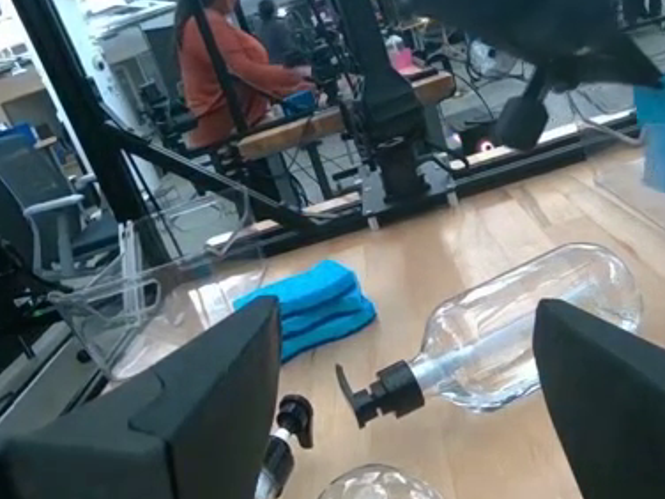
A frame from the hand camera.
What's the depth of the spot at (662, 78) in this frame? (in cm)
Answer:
42.3cm
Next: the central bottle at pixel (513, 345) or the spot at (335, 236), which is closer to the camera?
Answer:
the central bottle at pixel (513, 345)
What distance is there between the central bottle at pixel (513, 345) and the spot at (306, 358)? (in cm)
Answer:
21.4cm
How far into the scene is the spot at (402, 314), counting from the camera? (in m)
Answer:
0.530m
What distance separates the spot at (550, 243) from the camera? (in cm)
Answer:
55.9cm
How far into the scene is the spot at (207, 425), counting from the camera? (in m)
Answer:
0.067m
